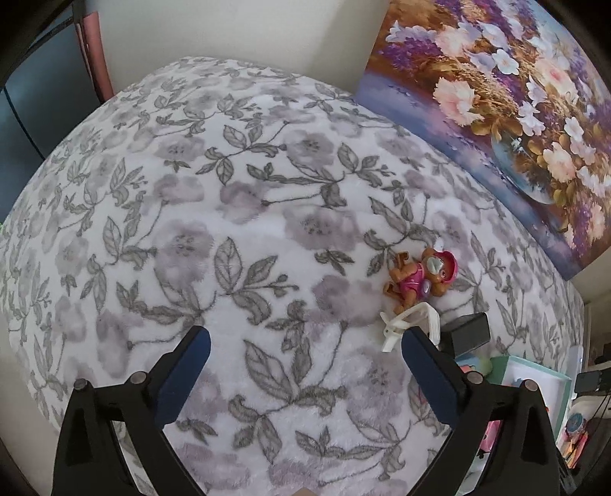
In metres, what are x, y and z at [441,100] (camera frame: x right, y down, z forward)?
(0.210, -0.248, 0.250)

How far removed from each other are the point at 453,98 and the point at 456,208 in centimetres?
17.9

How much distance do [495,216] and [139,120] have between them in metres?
0.606

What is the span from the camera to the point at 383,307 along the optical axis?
20.5cm

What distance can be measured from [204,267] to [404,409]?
226 millimetres

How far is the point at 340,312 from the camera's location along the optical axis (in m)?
0.199

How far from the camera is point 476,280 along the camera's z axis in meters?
0.230

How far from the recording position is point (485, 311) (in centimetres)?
21.6

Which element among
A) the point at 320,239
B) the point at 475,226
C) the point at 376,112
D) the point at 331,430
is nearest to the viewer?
the point at 331,430

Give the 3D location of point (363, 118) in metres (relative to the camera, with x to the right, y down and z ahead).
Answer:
(0.093, -0.228, 0.311)

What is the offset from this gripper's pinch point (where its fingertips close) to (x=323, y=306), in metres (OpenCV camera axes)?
(0.016, 0.003, 0.069)

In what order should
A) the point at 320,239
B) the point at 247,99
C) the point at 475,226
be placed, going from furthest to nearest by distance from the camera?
the point at 247,99 > the point at 475,226 > the point at 320,239

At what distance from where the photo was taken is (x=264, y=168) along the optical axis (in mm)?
247

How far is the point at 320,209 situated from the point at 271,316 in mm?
116

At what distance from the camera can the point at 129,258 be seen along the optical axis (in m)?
0.189

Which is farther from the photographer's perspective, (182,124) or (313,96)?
(313,96)

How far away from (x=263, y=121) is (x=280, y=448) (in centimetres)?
37.7

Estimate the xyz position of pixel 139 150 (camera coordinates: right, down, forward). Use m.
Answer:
(-0.232, -0.158, 0.242)

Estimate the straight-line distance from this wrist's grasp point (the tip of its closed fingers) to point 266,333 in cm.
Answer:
6.7

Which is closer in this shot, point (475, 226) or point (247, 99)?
point (475, 226)

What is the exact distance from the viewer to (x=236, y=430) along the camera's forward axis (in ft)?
0.492

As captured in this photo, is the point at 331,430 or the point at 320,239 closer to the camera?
the point at 331,430

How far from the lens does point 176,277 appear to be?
0.190 m

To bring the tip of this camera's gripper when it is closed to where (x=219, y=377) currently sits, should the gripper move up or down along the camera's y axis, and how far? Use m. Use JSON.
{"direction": "down", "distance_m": 0.059}

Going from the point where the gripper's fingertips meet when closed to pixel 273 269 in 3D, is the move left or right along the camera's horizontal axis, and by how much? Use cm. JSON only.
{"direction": "left", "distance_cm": 2.7}

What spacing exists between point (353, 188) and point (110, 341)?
30.2 cm

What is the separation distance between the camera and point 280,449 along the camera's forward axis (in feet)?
0.485
